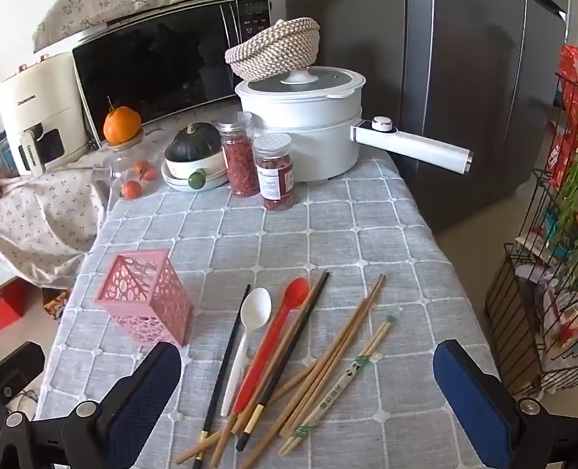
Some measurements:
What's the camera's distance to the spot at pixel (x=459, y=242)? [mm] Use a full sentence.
From the lens, the spot at pixel (x=459, y=242) is about 813 mm away.
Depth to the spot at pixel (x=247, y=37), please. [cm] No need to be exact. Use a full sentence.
The z-distance from the camera to the spot at pixel (x=247, y=37) is 58 cm.
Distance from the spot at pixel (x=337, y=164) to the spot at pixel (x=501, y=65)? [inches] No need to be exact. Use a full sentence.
The direct distance between the spot at pixel (x=501, y=65) and the spot at pixel (x=337, y=164) works out to 21 in.
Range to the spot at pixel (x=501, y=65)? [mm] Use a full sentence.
The range from the camera to the spot at pixel (x=501, y=65) is 539 mm.
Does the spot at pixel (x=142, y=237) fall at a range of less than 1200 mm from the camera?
yep
